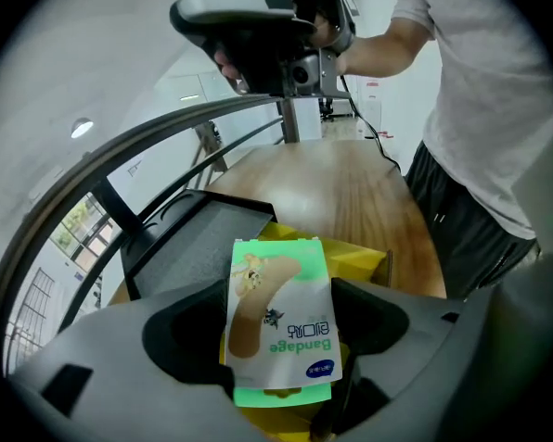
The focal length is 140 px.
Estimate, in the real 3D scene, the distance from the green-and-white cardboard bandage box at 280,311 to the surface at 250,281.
roughly 3.1 cm
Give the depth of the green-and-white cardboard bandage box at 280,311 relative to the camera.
roughly 9.1 cm
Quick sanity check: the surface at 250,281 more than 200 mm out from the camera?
no
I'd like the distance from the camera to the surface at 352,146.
roughly 44.4 cm
